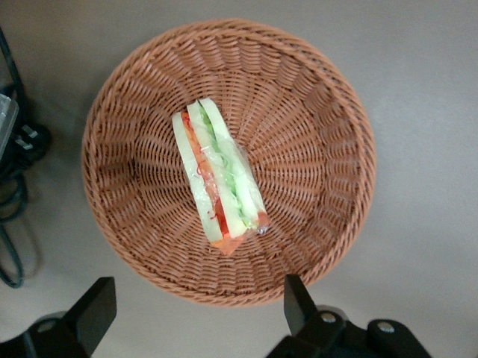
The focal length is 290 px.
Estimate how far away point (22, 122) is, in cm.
31.1
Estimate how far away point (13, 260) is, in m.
0.381
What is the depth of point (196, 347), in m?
0.412
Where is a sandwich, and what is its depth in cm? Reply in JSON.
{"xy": [218, 179], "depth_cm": 24.2}
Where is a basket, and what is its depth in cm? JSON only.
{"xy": [314, 112], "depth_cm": 30.3}
